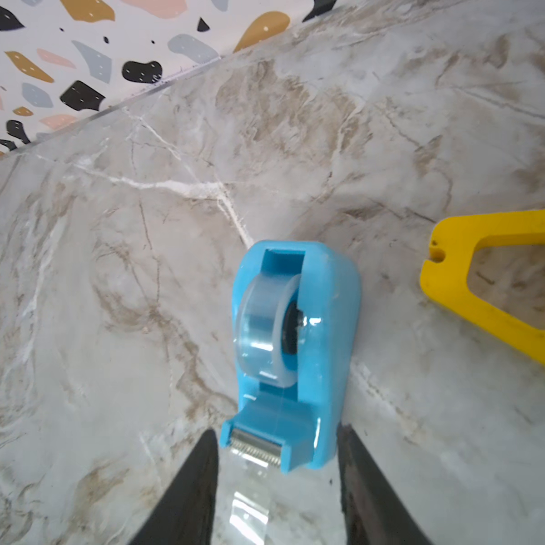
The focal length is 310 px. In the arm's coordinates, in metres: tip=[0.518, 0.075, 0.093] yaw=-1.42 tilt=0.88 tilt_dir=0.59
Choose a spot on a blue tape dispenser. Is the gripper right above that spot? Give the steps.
Blue tape dispenser: pixel (298, 282)
Spot straight below the gripper: (329, 425)
Gap right in the image ≈ -0.004 m
Gap up in the image ≈ 0.055 m
Image right, in the arm's axes = (cos(yaw), sin(yaw)) = (cos(-1.42), sin(-1.42)) = (0.150, -0.989)
Image up, in the arm's axes = (-sin(yaw), cos(yaw)) = (0.989, 0.150)
Move = gap right · image right + gap up · image up = -0.004 · (0.150, -0.989) + 0.055 · (0.989, 0.150) = (0.054, 0.012) m
Goal = tip + move = (0.518, 0.075) + (0.054, 0.012) = (0.572, 0.087) m
Distance to move = √(0.054² + 0.012²) = 0.055 m
Lined up (within 0.02 m)? 0.055 ≥ 0.02, so no
